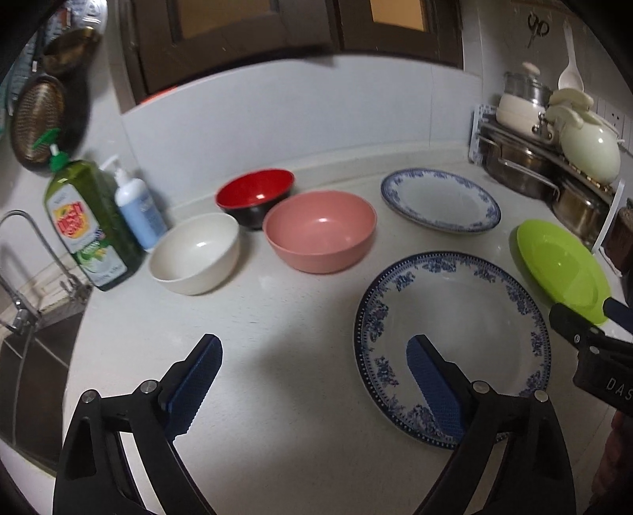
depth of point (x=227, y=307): 0.260 m.
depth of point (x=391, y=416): 0.149 m.
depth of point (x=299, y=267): 0.255 m.
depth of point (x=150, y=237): 0.335 m.
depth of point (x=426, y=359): 0.085 m.
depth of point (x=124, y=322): 0.257 m.
